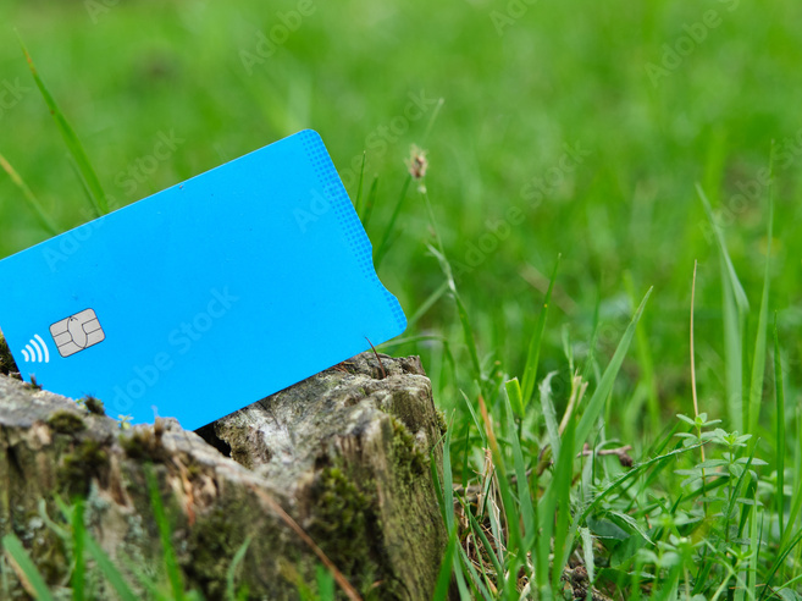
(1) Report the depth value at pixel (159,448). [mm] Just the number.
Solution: 185
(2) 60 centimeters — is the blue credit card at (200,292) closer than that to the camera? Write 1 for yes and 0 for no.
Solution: 1
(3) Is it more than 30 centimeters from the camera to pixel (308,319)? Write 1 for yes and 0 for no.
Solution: 0
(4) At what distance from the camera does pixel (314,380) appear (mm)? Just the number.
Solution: 227
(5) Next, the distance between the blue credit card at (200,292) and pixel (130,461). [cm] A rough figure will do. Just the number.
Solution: 5
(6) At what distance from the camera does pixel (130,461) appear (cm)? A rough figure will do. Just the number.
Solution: 18
